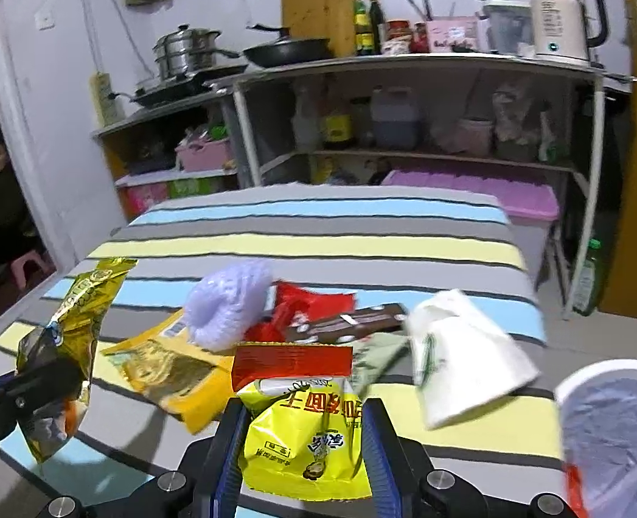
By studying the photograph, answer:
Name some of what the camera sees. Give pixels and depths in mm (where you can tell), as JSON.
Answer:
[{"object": "kitchen shelf", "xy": [414, 109], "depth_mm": 1146}, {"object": "red wrapper", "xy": [311, 297], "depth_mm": 313}, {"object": "white bag", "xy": [462, 357], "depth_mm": 207}, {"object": "orange-yellow bag", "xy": [163, 364], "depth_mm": 261}, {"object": "brown bar wrapper", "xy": [353, 325], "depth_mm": 267}, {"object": "purple foam net", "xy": [231, 304]}]

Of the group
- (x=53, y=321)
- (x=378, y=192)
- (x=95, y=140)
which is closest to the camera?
(x=53, y=321)

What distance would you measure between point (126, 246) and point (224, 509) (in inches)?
20.41

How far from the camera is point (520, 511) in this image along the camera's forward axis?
0.060m

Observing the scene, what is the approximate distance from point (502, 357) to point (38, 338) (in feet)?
0.844

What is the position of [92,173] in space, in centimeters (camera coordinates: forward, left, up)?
(134.9, 93.5, 39.4)

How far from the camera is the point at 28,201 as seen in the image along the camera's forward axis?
120.4 cm

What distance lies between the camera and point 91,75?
121.1 centimetres

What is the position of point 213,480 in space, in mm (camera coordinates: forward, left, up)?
(70, 23, -49)

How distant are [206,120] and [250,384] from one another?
1.356 meters

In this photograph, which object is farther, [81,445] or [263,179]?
[263,179]

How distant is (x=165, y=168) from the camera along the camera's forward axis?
1.389 m

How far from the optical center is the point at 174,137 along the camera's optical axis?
1374 millimetres

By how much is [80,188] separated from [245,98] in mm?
808

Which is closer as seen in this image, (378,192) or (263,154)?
(378,192)

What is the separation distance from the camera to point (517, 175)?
1099 millimetres

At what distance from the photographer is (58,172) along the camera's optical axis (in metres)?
1.219

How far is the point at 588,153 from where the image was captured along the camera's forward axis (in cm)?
91.0
